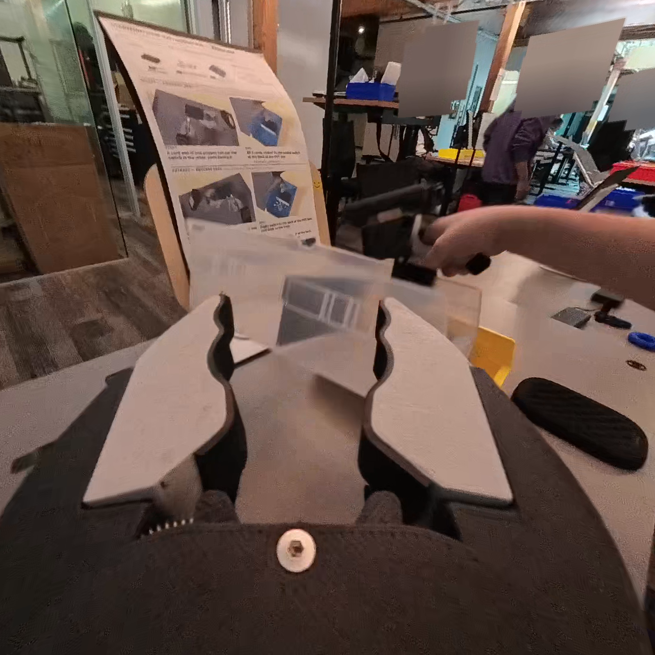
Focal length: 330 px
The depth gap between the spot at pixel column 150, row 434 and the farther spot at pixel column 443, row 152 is 425 cm.
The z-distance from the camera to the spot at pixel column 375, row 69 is 224 cm.
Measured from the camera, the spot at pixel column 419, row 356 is 10 cm away.
